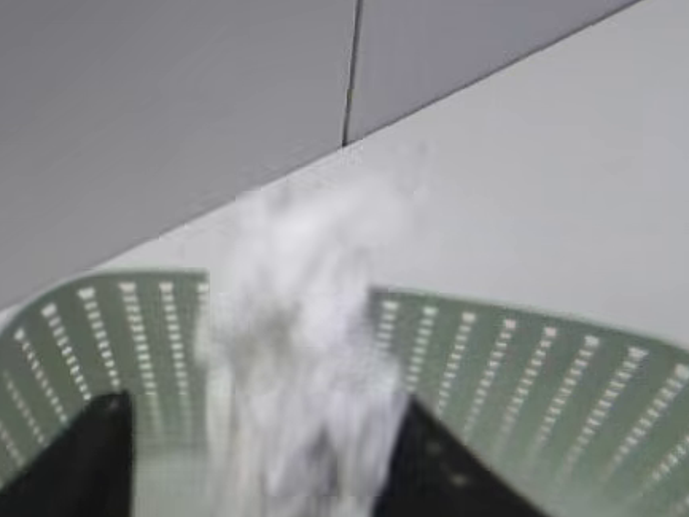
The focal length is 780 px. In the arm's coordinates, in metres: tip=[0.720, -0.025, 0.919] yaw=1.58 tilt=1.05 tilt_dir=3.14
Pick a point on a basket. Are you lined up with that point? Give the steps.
Basket: pixel (554, 393)
Where the gripper would land if lowered vertically: below the picture
Error right in the picture: about 0.091 m
Error up in the picture: about 0.062 m
Picture right, in the arm's axes = (cos(yaw), sin(yaw)) = (cos(1.58), sin(1.58)) = (-0.009, 1.000)
Picture up, in the arm's axes = (-sin(yaw), cos(yaw)) = (-1.000, -0.009)
Move = error right * picture right + error up * picture up = 0.091 * (-0.009, 1.000) + 0.062 * (-1.000, -0.009) = (-0.063, 0.090) m
Goal = tip + move = (0.720, -0.025) + (-0.063, 0.090) = (0.657, 0.065) m
Length of the move = sqrt((-0.063)^2 + 0.090^2) = 0.110 m
Lined up (within 0.02 m)? 0.110 >= 0.02, so no
